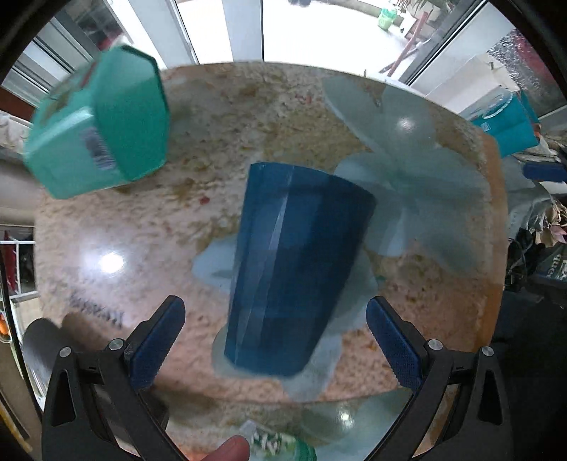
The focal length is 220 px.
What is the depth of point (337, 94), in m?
0.168
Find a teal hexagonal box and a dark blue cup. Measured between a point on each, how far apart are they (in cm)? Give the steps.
Teal hexagonal box: at (117, 112), depth ≈ 8.4 cm
Dark blue cup: at (304, 220), depth ≈ 9.4 cm
Gap in the image plane ≈ 12.2 cm
Depth gap = 9.4 − 8.4 = 1.0 cm
Straight-line distance = √(gap in the image plane² + depth gap²) = √(12.2² + 1.0²) = 12.2 cm
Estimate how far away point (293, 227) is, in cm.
9.5
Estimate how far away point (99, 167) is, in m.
0.092
